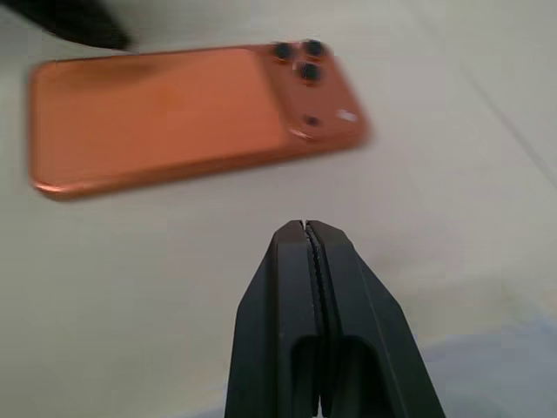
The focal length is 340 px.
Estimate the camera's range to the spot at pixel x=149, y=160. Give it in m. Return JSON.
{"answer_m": 0.166}
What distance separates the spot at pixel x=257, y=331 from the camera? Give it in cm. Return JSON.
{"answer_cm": 6.1}
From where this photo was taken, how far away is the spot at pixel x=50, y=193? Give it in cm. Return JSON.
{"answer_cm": 15.3}
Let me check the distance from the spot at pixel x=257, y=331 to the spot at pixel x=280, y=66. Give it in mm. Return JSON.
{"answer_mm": 179}
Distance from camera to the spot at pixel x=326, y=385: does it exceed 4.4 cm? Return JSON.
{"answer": true}
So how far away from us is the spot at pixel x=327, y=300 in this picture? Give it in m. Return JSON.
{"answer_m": 0.065}
